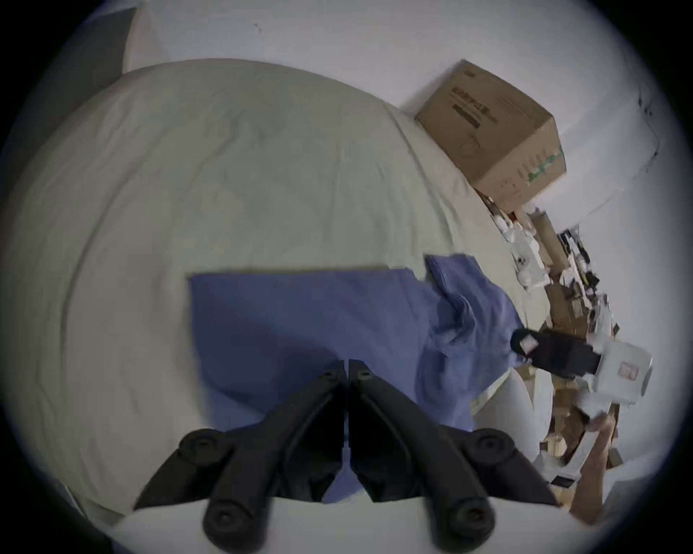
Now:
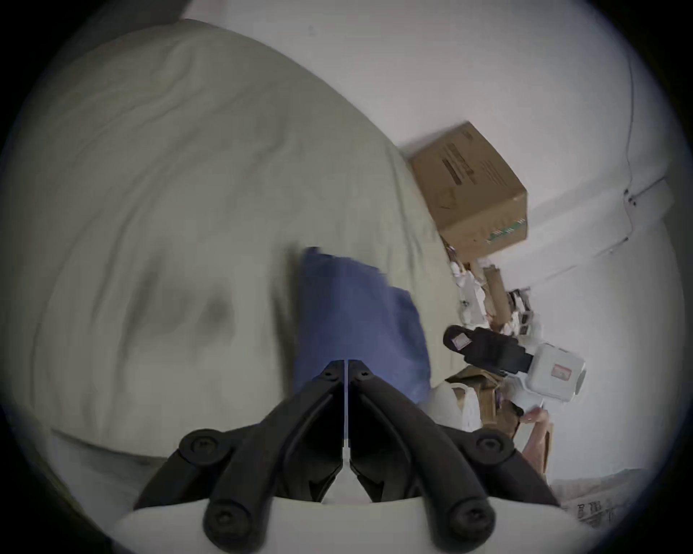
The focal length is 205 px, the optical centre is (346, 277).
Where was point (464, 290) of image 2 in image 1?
[517, 246]
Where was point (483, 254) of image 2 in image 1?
[526, 198]
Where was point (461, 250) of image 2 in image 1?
[501, 200]
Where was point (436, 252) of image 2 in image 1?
[474, 208]
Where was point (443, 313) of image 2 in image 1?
[501, 281]
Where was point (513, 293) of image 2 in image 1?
[564, 235]
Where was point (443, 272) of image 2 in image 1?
[488, 229]
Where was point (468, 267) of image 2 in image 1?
[513, 218]
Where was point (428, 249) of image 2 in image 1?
[464, 208]
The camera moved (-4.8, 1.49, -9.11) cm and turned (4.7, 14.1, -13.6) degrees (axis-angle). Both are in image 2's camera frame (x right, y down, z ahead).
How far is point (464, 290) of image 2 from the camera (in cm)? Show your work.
Same point in image 1: (517, 246)
Lens distortion: too large to triangulate
Depth ≈ 84.2 cm
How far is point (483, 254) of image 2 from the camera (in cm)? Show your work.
Same point in image 1: (526, 198)
Lens distortion: too large to triangulate
Depth ≈ 113.4 cm
